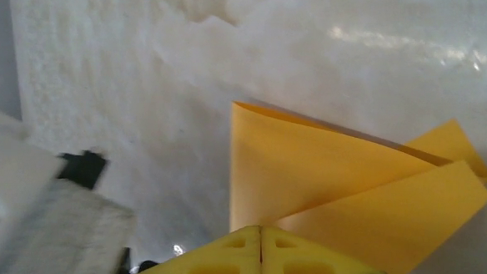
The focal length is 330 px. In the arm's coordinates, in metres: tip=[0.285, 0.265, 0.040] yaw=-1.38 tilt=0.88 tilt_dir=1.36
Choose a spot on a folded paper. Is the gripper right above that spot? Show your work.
Folded paper: pixel (324, 166)
Spot straight below the gripper: (311, 219)
Gap right in the picture ~ 0.005 m
Gap up in the picture ~ 0.018 m
Picture right, in the arm's axes = (cos(yaw), sin(yaw)) = (cos(-1.38), sin(-1.38)) = (0.190, -0.982)
Picture up, in the arm's axes = (-sin(yaw), cos(yaw)) = (0.982, 0.190)
Move = gap right * picture right + gap up * picture up = 0.005 * (0.190, -0.982) + 0.018 * (0.982, 0.190) = (0.019, -0.001) m
Target = tip + move = (0.285, 0.265) + (0.019, -0.001) = (0.304, 0.264) m
Length of the move = sqrt(0.019**2 + (-0.001)**2) = 0.019 m
Lined up (within 0.02 m)? 0.019 < 0.02, so yes
